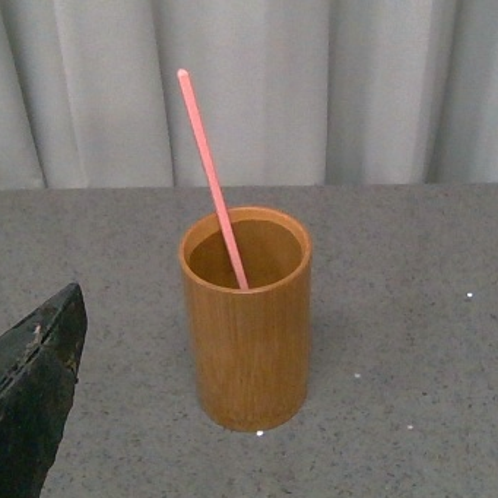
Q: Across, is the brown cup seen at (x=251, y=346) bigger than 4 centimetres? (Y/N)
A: Y.
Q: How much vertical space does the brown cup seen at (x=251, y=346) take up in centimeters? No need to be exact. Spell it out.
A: Thirteen centimetres.
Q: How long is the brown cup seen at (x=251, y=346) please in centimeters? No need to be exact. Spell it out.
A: Fifteen centimetres.
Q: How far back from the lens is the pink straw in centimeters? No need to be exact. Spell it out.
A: Thirty-six centimetres.
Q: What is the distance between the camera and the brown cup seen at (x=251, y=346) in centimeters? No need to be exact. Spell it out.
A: Thirty-four centimetres.
